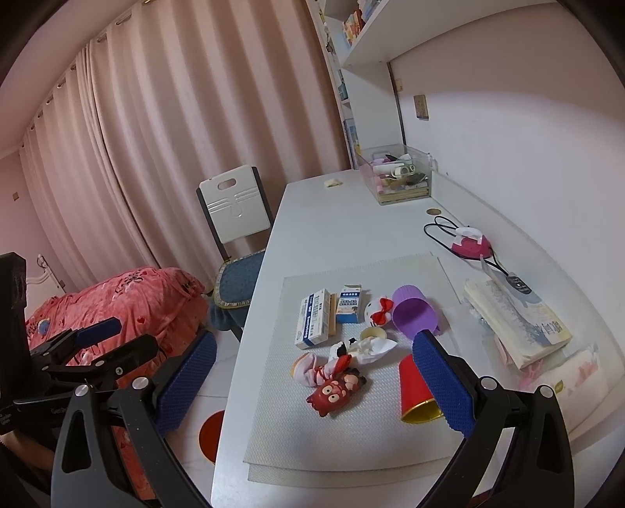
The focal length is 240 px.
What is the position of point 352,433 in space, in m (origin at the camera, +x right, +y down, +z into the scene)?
(0.052, 0.217, 0.252)

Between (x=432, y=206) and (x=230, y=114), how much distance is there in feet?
3.787

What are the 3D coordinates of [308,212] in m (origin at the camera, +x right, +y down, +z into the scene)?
(-0.011, -0.185, 0.854)

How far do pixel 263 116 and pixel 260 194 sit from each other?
454 millimetres

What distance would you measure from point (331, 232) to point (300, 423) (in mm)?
524

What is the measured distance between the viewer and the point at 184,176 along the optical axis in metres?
1.313

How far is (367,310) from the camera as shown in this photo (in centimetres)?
39.4

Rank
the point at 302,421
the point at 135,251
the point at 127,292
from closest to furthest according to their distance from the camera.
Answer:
1. the point at 302,421
2. the point at 127,292
3. the point at 135,251

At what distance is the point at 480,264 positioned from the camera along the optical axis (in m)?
0.430

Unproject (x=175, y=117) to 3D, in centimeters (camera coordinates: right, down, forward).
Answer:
(-82.3, -88.9, 108.1)

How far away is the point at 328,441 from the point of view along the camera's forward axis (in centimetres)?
25.0

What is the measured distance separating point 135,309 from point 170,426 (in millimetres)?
1253

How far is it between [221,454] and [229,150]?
55.44 inches

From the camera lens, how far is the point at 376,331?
0.355 meters

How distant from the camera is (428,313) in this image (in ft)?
1.143

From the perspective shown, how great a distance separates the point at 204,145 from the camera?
1211mm

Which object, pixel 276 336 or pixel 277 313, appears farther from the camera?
pixel 277 313

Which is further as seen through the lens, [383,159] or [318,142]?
[318,142]

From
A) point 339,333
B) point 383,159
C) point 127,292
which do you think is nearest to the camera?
point 339,333

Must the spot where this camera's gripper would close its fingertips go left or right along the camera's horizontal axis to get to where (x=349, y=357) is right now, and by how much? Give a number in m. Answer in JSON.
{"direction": "right", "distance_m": 0.049}

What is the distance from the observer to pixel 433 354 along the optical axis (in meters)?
0.090

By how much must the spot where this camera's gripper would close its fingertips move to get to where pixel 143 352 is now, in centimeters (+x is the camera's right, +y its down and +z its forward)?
(-11.2, 2.2, -0.7)

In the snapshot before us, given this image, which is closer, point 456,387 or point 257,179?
point 456,387

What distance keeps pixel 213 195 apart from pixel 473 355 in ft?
4.258

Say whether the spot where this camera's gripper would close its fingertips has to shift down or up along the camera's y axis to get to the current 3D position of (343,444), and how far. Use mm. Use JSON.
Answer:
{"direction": "down", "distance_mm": 192}

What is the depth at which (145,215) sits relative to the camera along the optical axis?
139.4 cm

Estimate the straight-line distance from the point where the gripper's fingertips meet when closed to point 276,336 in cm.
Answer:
31.9
